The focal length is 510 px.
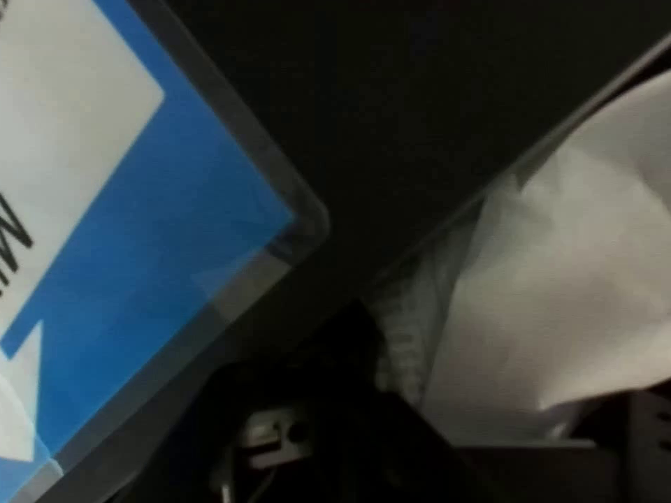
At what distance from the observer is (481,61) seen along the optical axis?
85mm

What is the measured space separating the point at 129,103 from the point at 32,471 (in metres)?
0.136

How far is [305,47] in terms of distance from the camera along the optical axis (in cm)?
9.7

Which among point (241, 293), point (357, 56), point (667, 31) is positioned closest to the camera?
point (667, 31)

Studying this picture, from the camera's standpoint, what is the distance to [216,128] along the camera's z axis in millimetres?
109

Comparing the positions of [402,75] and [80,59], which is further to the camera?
[80,59]

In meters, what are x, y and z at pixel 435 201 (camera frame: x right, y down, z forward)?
(0.018, -0.009, 0.093)

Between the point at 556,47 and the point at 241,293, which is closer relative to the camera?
the point at 556,47

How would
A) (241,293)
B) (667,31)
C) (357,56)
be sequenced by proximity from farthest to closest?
(241,293), (357,56), (667,31)

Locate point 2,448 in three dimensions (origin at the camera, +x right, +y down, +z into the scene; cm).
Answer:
(-11.5, 6.8, 18.4)

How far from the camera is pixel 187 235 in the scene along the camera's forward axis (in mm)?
120

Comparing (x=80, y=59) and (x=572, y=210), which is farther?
(x=80, y=59)

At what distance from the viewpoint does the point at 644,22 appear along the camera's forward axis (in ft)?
0.239

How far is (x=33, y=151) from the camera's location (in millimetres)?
136

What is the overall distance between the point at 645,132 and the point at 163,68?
9.5cm

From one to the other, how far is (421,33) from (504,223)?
0.039 metres

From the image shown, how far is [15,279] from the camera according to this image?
0.504ft

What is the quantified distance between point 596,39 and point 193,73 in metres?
0.076

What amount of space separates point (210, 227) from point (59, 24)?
0.059 meters

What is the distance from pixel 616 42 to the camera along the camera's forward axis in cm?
7.5

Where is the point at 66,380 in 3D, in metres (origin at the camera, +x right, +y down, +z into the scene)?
(-0.079, 0.038, 0.155)

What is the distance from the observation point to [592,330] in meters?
0.099
